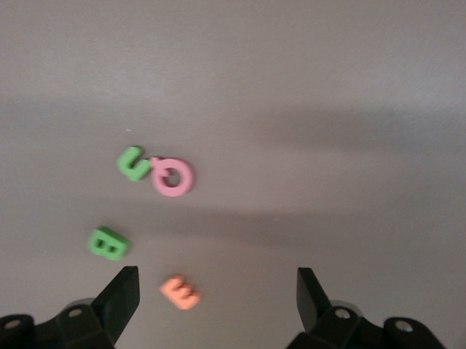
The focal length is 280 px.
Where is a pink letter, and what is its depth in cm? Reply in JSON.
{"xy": [173, 177], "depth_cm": 24.3}
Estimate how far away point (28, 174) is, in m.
0.252
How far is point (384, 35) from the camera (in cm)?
20.4
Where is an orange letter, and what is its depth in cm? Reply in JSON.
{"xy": [179, 291], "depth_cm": 26.2}
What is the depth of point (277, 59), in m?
0.214
